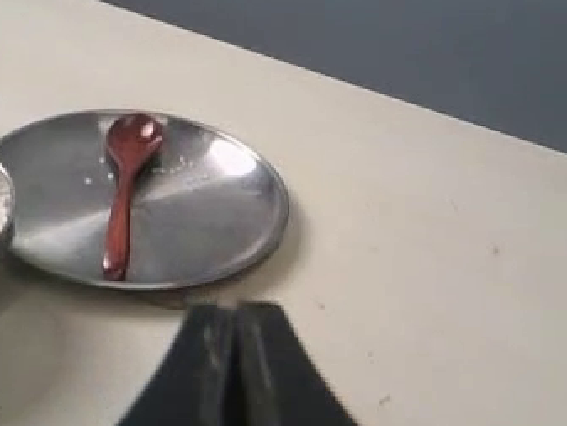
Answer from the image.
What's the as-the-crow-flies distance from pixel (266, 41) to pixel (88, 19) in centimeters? 29.0
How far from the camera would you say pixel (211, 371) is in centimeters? 9.6
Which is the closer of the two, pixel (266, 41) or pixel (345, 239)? pixel (345, 239)
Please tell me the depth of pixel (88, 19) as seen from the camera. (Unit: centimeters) 78.1
